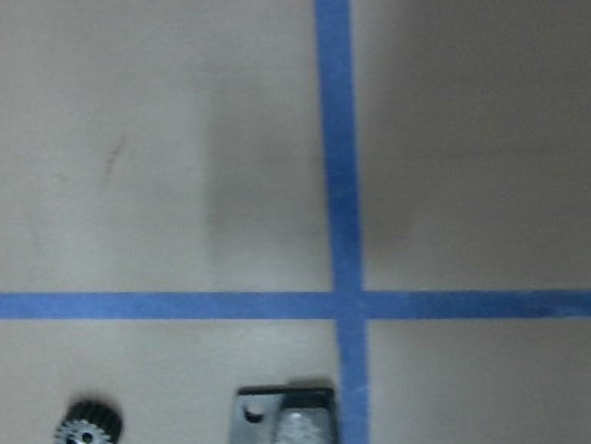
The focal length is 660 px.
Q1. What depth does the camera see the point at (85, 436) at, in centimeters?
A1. The point at (85, 436) sits about 23.2 centimeters away.

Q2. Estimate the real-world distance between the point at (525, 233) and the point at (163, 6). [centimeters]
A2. Around 12.7 centimeters, point to point.

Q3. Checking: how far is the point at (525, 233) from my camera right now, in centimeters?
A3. The point at (525, 233) sits about 20.4 centimeters away.

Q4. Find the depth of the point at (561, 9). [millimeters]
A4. Looks like 183 millimeters.

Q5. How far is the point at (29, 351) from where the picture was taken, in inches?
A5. Maybe 9.0 inches.

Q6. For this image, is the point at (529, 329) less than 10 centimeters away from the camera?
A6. No.

